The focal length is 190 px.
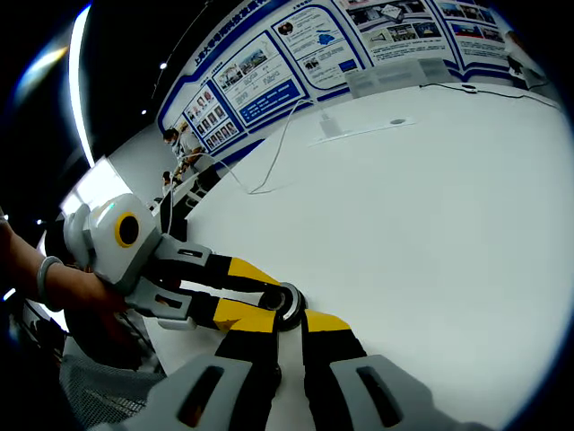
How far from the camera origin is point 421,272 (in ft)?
0.394

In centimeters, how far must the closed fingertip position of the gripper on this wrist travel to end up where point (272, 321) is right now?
4.3

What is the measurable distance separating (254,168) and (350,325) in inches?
22.18

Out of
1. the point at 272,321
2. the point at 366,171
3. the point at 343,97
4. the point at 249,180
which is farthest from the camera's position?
the point at 343,97

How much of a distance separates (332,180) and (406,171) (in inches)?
4.65

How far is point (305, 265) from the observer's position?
0.193m

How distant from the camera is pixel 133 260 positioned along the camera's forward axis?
11.1 centimetres

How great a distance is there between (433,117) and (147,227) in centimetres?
53.6

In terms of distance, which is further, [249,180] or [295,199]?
[249,180]

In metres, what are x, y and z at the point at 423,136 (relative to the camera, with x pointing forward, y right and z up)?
(0.253, 0.239, 0.152)

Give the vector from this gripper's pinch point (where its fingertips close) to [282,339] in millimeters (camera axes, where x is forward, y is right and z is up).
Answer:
(14, -10, -38)

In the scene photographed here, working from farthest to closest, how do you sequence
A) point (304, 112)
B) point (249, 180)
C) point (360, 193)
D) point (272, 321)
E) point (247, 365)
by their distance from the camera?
point (304, 112), point (249, 180), point (360, 193), point (272, 321), point (247, 365)

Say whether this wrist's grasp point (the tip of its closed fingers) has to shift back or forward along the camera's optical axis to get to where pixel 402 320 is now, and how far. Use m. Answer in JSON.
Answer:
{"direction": "back", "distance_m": 0.021}

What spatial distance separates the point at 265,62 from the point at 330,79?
2.713 ft

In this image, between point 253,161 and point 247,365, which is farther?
point 253,161

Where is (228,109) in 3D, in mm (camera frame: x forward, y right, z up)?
(2450, -958, 1725)

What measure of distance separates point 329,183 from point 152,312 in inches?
11.00

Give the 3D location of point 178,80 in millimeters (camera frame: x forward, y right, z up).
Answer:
(2223, -1982, 2517)

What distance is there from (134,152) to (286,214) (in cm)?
482.0

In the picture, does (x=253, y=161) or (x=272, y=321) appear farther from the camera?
(x=253, y=161)

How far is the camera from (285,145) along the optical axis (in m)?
0.630

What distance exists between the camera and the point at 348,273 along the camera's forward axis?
0.159 m

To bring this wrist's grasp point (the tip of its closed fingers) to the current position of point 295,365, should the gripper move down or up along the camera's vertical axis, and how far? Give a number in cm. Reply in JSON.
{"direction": "down", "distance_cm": 5.0}

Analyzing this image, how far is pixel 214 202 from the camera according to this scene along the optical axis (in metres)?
0.547

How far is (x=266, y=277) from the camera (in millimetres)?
156

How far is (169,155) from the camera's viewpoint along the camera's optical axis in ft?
12.015

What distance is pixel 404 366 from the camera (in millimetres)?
78
